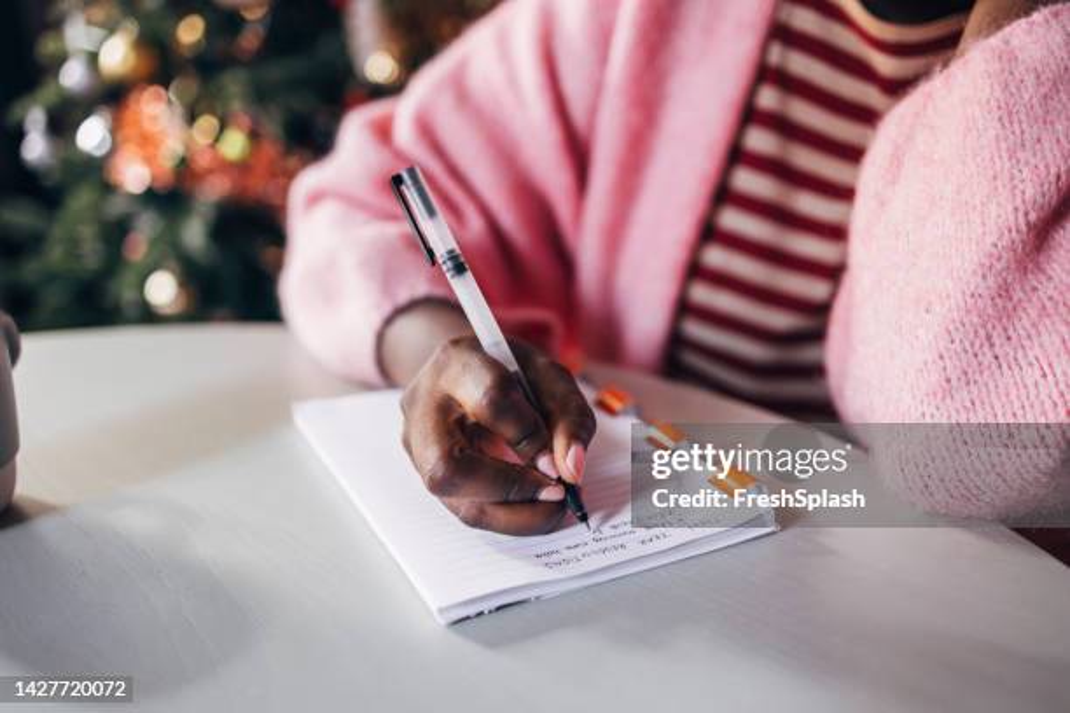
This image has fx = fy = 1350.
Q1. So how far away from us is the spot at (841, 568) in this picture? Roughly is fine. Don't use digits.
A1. Forty-eight centimetres.

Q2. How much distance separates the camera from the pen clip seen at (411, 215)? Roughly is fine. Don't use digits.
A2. Fifty-two centimetres.

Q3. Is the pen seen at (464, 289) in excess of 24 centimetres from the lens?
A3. Yes.

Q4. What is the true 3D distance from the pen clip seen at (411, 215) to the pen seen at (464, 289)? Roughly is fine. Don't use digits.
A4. Four centimetres.

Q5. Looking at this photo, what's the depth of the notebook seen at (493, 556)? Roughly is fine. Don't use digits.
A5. Forty-seven centimetres.

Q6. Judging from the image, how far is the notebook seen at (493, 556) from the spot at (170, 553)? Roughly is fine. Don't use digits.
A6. Twelve centimetres.

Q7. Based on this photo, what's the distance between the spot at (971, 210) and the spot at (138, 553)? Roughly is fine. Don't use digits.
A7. Thirty-three centimetres.

